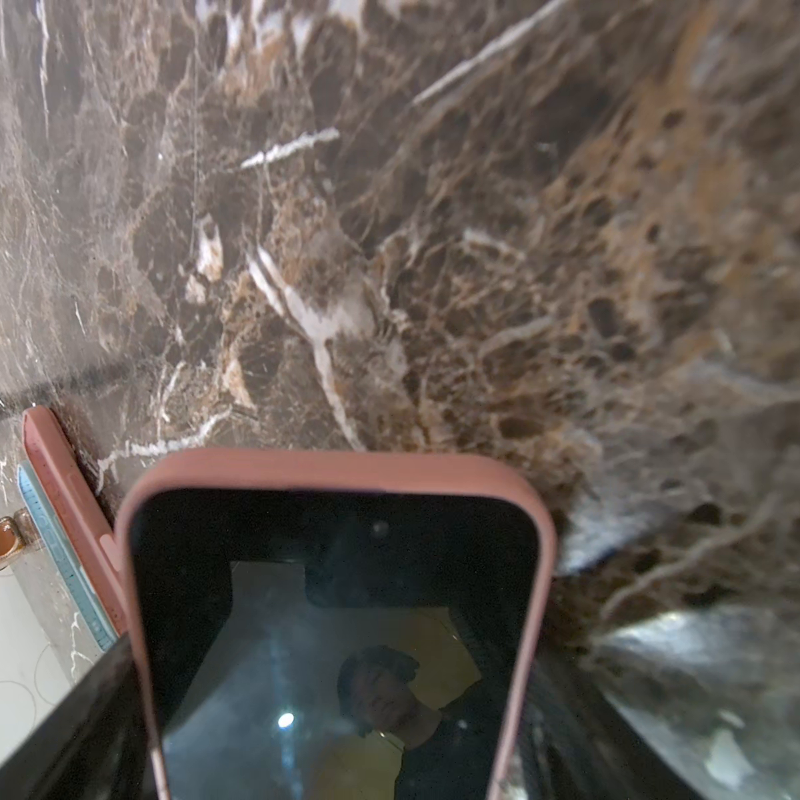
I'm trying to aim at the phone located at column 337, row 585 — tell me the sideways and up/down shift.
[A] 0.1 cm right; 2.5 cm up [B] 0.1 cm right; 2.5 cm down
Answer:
A
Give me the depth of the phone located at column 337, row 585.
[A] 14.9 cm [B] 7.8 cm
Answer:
B
